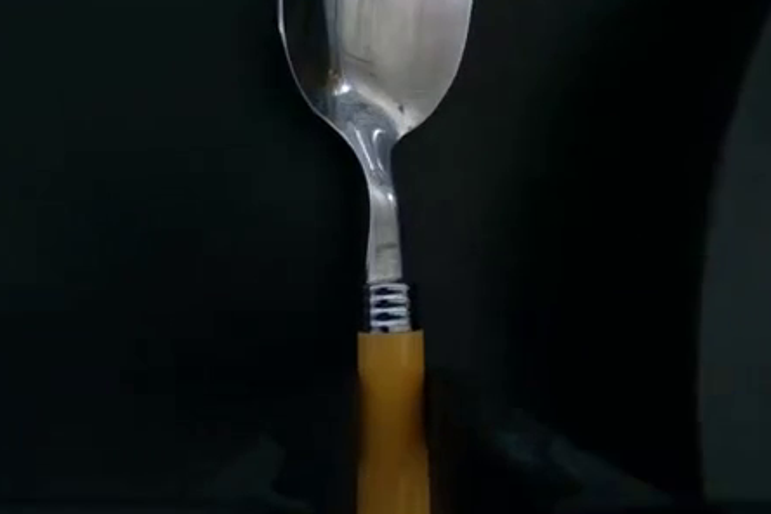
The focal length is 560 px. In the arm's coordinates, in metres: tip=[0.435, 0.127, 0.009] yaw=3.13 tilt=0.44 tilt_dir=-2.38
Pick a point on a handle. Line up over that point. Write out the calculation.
Handle: at (393, 464)
Going straight down, the gripper lands at: (398, 393)
Offset right in the picture: about -0.004 m
Offset up in the picture: about -0.012 m
Picture right, in the arm's axes = (cos(yaw), sin(yaw)) = (cos(3.13), sin(3.13)) = (-1.000, 0.012)
Picture up, in the arm's axes = (-sin(yaw), cos(yaw)) = (-0.012, -1.000)
Move = offset right * picture right + offset up * picture up = -0.004 * (-1.000, 0.012) + (-0.012) * (-0.012, -1.000) = (0.004, 0.012) m
Goal = tip + move = (0.435, 0.127) + (0.004, 0.012) = (0.439, 0.139) m
Distance to move = sqrt(0.004^2 + 0.012^2) = 0.013 m
Lined up to begin with (within 0.02 m)? 0.013 < 0.02, so yes
